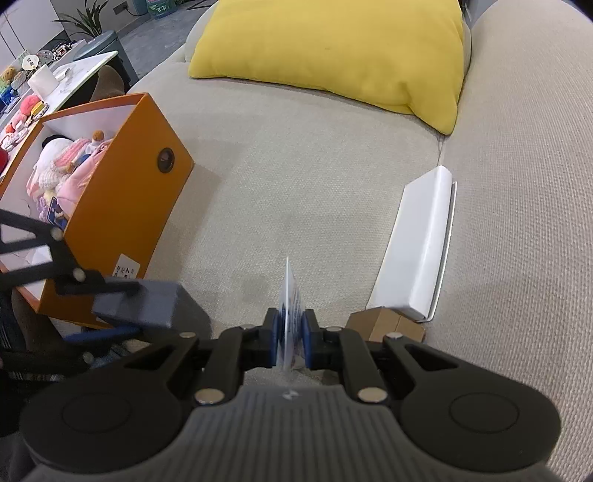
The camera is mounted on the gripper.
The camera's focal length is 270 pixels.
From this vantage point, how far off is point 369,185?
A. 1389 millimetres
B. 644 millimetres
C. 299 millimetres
C
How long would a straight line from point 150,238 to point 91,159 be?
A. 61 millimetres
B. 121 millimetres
B
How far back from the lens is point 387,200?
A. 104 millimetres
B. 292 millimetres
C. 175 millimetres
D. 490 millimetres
B
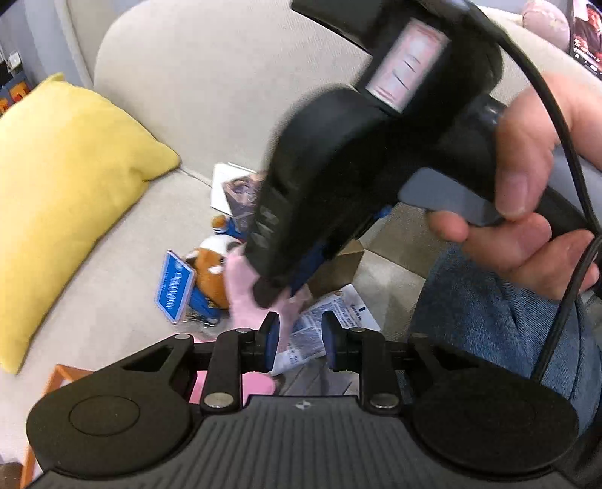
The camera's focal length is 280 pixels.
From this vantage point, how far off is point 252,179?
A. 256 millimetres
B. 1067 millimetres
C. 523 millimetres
A
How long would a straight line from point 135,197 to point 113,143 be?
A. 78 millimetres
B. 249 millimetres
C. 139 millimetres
A
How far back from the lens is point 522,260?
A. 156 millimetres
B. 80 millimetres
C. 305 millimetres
B
